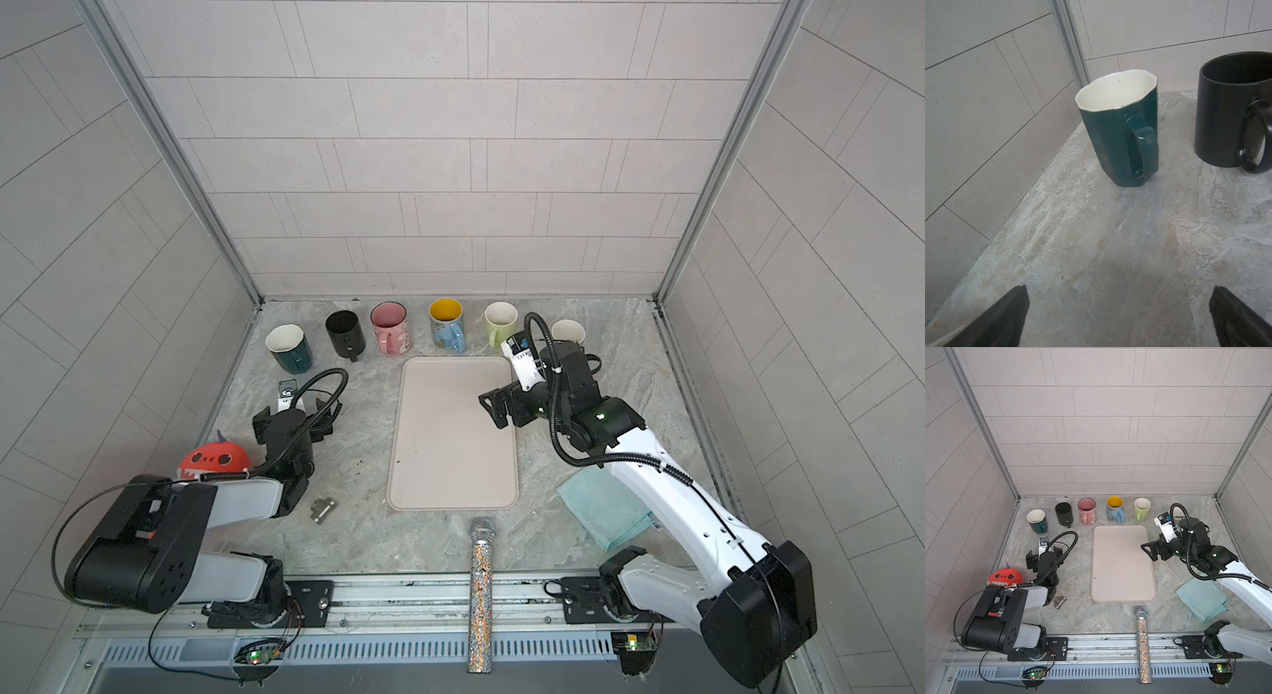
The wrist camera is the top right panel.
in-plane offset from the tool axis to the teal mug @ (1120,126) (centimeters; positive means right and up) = [0.4, 5.2]
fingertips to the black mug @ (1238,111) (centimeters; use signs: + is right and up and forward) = [12.3, 6.2, 14.1]
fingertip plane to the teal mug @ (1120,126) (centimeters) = 12.2
